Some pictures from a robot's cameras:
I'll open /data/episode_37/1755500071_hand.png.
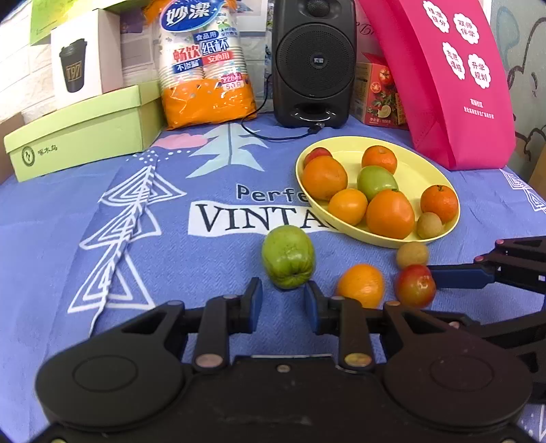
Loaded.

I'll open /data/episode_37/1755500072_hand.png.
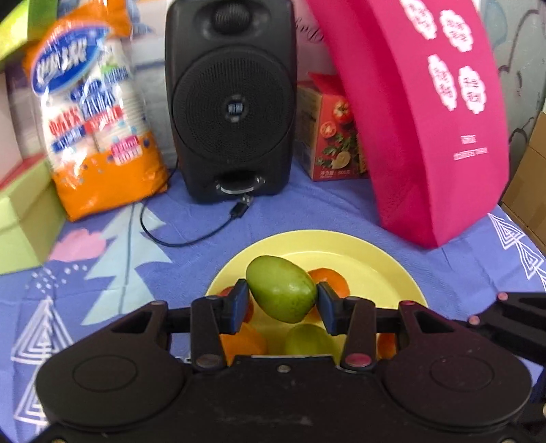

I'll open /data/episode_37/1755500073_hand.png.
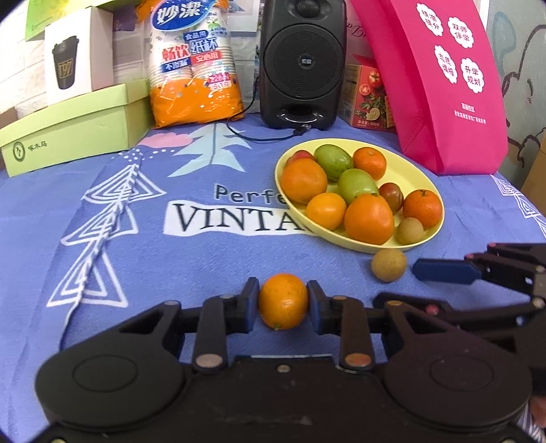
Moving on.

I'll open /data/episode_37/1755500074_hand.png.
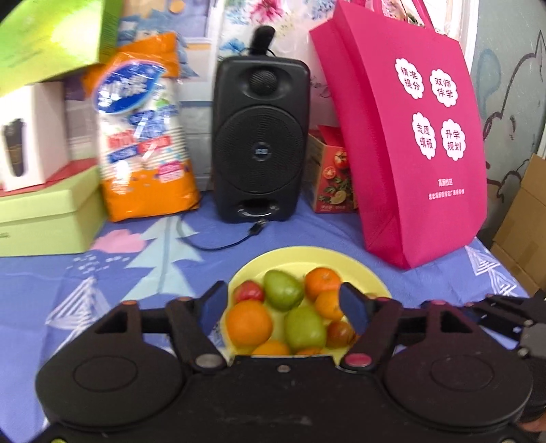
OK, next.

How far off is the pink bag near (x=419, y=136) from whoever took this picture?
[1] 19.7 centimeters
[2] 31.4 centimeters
2
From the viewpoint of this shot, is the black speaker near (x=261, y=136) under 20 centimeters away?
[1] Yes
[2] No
2
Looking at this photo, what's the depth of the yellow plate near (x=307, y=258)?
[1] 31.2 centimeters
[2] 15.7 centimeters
1
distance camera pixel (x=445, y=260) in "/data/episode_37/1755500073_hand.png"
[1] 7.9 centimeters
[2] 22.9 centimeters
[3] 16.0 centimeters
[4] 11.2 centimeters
3
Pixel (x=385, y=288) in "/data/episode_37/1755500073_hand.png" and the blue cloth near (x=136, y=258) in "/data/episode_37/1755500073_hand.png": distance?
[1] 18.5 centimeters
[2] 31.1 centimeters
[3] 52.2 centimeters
1
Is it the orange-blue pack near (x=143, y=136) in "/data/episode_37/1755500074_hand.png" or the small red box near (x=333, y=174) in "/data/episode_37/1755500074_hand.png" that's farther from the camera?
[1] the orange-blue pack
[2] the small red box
2
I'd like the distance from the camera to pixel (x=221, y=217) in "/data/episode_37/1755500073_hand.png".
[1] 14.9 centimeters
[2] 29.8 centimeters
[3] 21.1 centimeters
3
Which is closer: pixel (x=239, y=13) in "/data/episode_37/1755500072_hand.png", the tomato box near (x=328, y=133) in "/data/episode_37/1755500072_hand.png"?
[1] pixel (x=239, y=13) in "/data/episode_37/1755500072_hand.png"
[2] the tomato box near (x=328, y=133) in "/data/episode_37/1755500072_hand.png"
1
